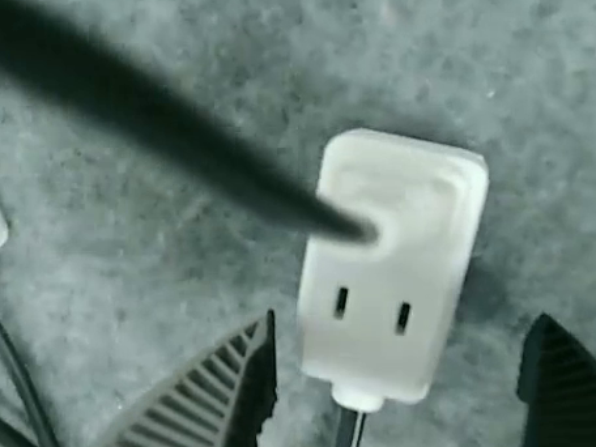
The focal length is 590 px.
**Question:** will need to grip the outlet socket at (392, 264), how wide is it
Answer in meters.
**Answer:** It's about 0.029 meters across.

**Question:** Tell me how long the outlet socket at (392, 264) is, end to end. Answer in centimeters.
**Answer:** I'd guess 5.4 centimeters.

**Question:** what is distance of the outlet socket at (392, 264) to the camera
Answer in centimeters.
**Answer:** It's 10.7 centimeters away.

